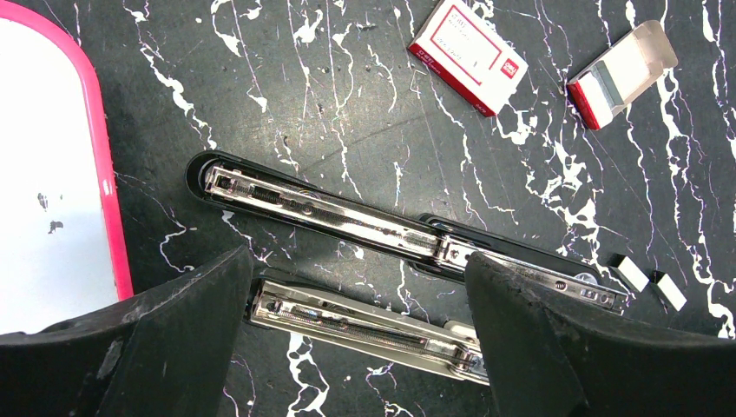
**Question:** Estimate how far from the lens the closed red-and-white staple box at (469, 56) is.
**Answer:** 0.225 meters

**Question:** How far into the scene is the stapler at (347, 217), counting from the camera?
**Answer:** 0.202 meters

**Question:** So which is further, point (31, 215) or point (279, 161)?
**Answer:** Point (279, 161)

**Question:** Which of point (295, 260) and point (626, 148) is at the front, depth-wise?
**Answer:** Point (295, 260)

**Question:** Do you think point (568, 310) or point (435, 166) is closer to the camera?
**Answer:** Point (568, 310)

**Question:** How far is the stapler at (347, 217) located from point (295, 260)?
**Answer:** 0.046 meters

**Question:** Determine the distance from the closed red-and-white staple box at (469, 56) to point (568, 310).
**Answer:** 0.182 meters

**Question:** What distance is point (361, 29) from the camera at?
**Answer:** 0.217 meters

